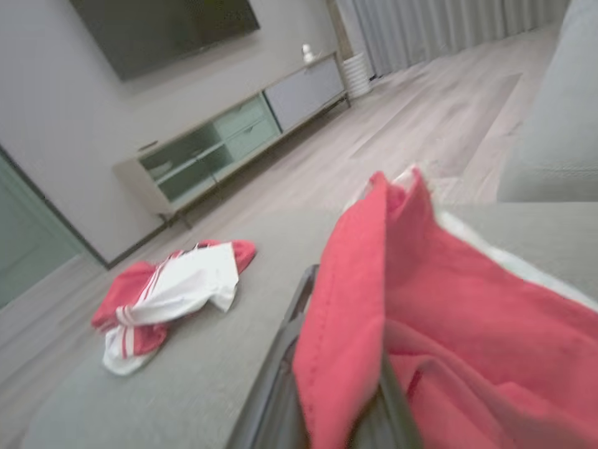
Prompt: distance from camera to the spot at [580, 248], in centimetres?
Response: approx. 20.1 centimetres

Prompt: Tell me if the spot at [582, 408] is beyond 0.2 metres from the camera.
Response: no

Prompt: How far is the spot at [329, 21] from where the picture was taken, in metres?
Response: approx. 3.083 metres

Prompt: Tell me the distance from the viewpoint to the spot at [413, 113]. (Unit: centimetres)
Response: approx. 196.7 centimetres

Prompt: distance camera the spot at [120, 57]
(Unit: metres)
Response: approx. 1.900 metres

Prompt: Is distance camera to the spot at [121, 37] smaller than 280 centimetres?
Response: yes

